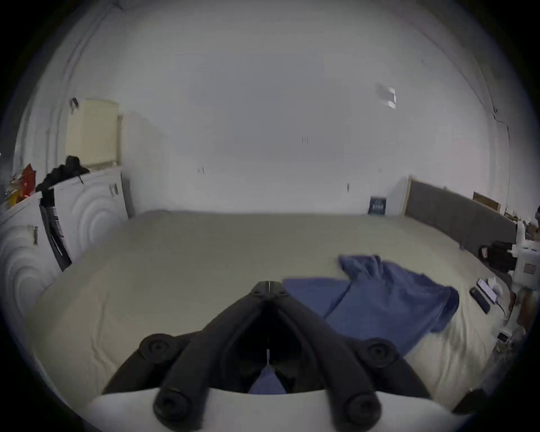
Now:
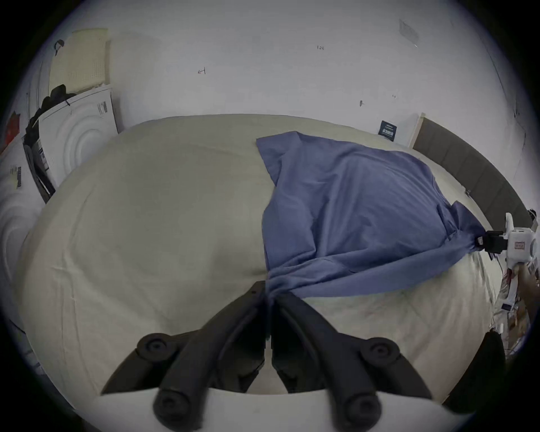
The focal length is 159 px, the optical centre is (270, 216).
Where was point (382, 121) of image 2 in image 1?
[371, 197]
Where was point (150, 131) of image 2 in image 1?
[156, 229]
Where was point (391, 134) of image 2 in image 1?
[382, 207]
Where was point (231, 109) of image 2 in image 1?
[228, 206]
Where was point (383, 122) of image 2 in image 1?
[372, 199]
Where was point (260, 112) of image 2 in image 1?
[255, 210]
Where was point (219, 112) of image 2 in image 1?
[218, 209]
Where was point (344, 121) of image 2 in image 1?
[334, 207]
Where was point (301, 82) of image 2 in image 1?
[290, 177]
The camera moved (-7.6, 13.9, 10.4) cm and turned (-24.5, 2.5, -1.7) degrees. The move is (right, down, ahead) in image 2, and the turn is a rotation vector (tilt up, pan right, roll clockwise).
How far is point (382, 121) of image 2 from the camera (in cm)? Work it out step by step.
In image 1: (371, 197)
Lens distortion: too large to triangulate
Estimated depth ≈ 82.5 cm
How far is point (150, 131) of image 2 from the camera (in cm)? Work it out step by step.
In image 1: (156, 229)
Lens distortion: too large to triangulate
Estimated depth ≈ 49.4 cm
